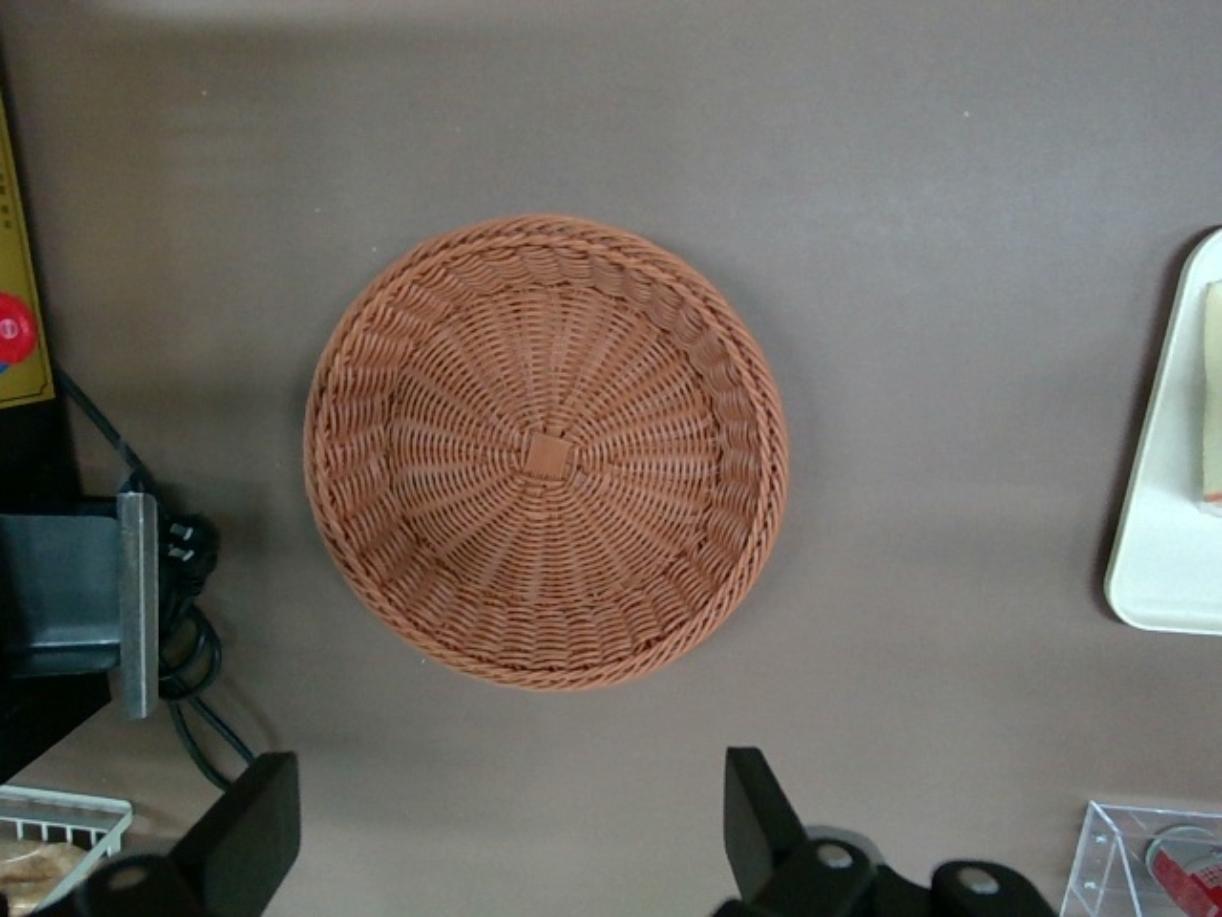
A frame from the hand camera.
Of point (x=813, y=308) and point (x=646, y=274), point (x=813, y=308) is lower.
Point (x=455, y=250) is five centimetres above the tabletop.
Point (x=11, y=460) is five centimetres above the tabletop.
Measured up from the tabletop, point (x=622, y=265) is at five centimetres.
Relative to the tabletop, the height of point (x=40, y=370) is three centimetres.
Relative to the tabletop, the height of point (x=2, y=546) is seven centimetres.
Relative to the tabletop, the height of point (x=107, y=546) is six centimetres.
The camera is forty-eight centimetres above the tabletop.
